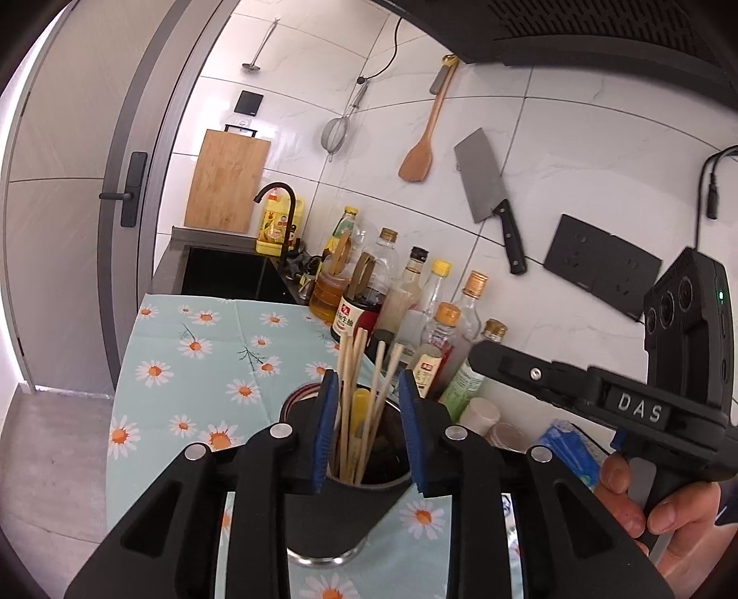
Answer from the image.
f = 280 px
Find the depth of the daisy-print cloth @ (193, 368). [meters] 0.374 meters
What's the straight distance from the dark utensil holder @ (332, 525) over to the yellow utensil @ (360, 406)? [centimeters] 9.9 centimeters
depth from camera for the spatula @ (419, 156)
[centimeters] 57.9 centimeters
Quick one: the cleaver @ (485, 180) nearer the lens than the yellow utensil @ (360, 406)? No
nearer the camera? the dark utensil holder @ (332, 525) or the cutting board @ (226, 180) The dark utensil holder
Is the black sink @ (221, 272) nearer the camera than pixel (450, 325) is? No
